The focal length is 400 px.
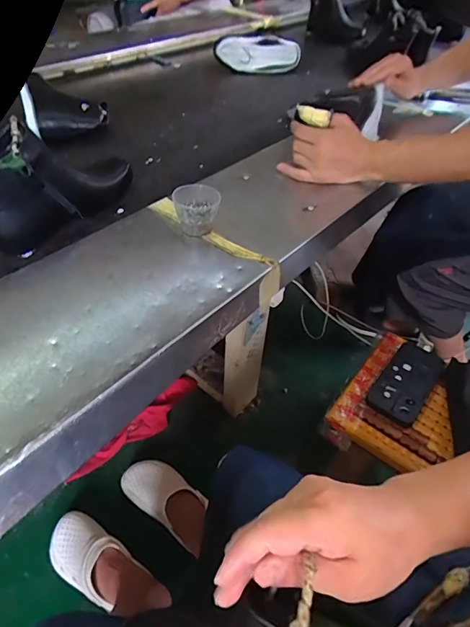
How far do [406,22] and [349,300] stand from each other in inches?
31.71

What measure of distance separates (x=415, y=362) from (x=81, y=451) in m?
0.58

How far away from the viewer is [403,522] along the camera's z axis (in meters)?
0.26

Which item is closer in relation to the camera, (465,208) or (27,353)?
(27,353)

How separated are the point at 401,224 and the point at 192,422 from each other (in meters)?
0.77

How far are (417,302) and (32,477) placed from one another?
91.1 cm

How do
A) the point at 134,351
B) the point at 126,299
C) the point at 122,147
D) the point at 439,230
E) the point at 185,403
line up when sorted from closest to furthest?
the point at 134,351, the point at 126,299, the point at 122,147, the point at 439,230, the point at 185,403

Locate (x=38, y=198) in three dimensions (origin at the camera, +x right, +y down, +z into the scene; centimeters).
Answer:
(-26.6, -15.6, 54.7)

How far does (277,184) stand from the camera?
2.254ft

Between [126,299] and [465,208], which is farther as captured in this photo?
[465,208]

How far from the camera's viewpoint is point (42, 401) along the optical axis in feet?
1.25

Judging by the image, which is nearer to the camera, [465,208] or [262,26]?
[465,208]

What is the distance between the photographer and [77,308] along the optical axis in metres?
0.46

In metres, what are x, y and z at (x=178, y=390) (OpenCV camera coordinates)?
(-0.160, 0.220, 1.144)

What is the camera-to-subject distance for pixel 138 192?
27.49 inches

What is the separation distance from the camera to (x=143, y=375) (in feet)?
1.33

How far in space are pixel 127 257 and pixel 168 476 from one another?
0.64 metres

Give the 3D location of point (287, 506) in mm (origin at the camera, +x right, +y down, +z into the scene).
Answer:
(34, 124, 260)

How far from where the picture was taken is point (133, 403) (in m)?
0.41

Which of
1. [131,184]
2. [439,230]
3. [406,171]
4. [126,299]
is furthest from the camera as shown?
[439,230]

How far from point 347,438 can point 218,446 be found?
57.1 centimetres

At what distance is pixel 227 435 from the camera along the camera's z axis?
3.810 ft

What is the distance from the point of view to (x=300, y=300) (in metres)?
1.22
